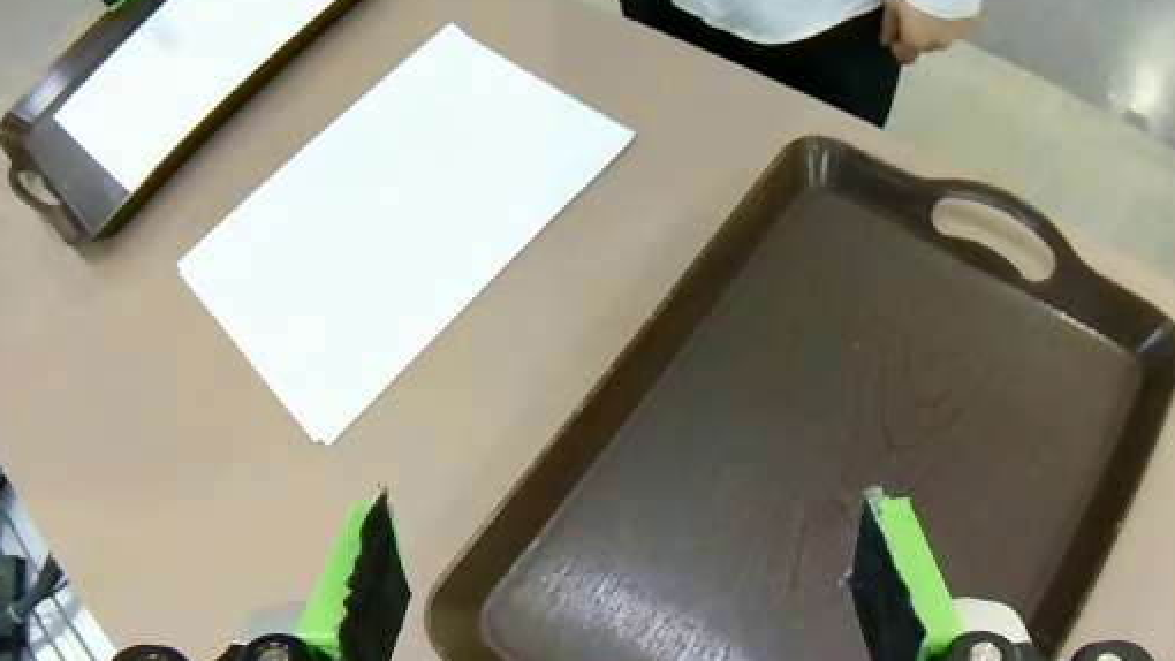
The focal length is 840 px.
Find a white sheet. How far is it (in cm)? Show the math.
Pixel: (346, 263)
Edge pixels: (250, 358), (531, 76)
Size in the image = √((531 − 250)² + (358 − 76)²) = 398 px
Physical size ≈ 30.7 cm
Depth = focal length × physical size / size in the image = 840 × 30.7 / 398 = 64.8 cm
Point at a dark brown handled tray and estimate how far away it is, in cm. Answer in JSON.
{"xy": [648, 604], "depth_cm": 42.6}
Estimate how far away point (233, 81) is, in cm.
70.3
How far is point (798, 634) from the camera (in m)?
0.39
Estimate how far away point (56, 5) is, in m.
2.32
